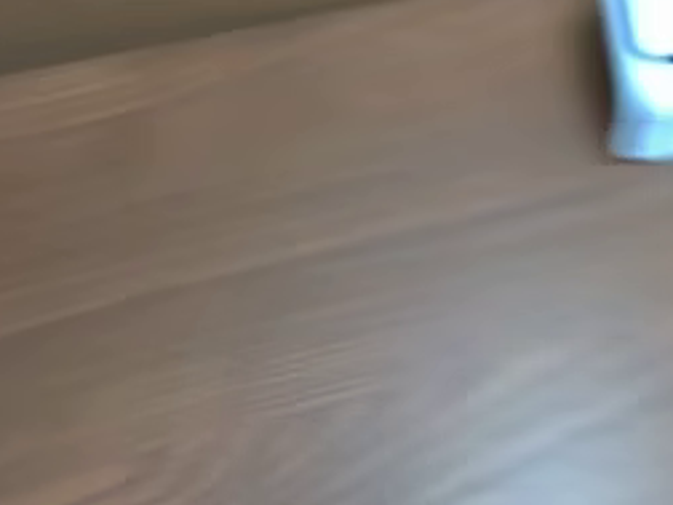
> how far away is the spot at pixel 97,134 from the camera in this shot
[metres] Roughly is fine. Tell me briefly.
Approximately 0.55 m.
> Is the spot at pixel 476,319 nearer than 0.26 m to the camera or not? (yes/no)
no
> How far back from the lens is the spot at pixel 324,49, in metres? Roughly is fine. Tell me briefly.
About 0.56 m.
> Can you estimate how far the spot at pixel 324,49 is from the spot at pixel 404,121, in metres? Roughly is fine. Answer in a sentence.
It comes to 0.07 m.
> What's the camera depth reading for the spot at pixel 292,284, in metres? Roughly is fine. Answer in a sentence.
I'd say 0.50 m.
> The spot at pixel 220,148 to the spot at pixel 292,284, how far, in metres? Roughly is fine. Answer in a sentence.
I get 0.10 m.
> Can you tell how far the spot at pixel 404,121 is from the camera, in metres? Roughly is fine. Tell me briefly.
Maybe 0.54 m.
